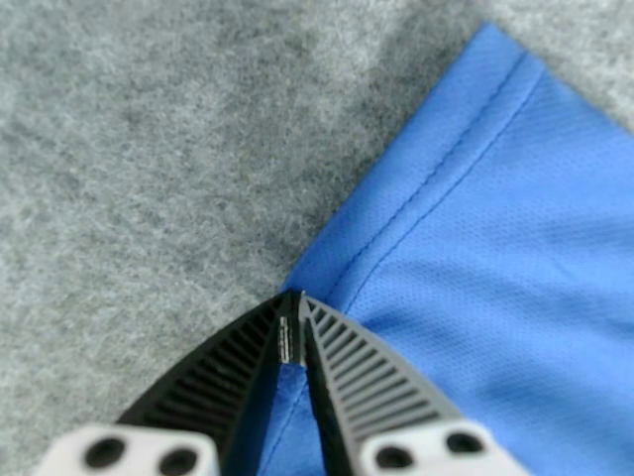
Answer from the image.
Can you tell how far the spot at x=21, y=303 is from the camera (meters)? No need to be exact.
=> Roughly 0.13 m from the viewpoint.
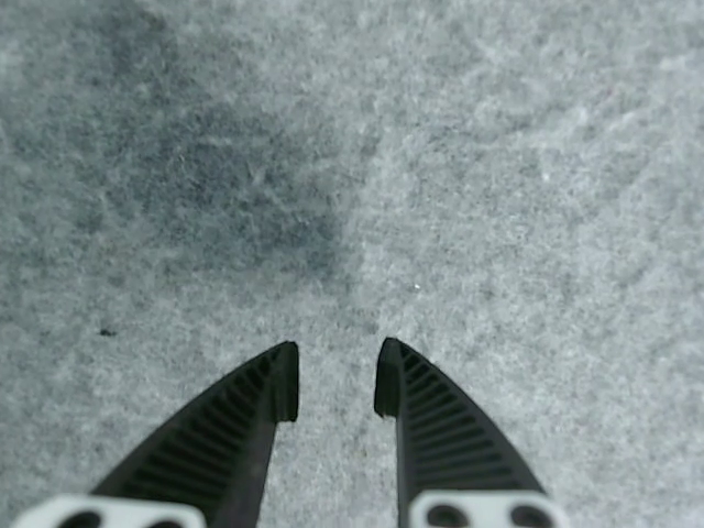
Can you tell how far the spot at x=47, y=348 is from the camera (meters)? No need to be exact.
=> Roughly 0.16 m from the viewpoint.
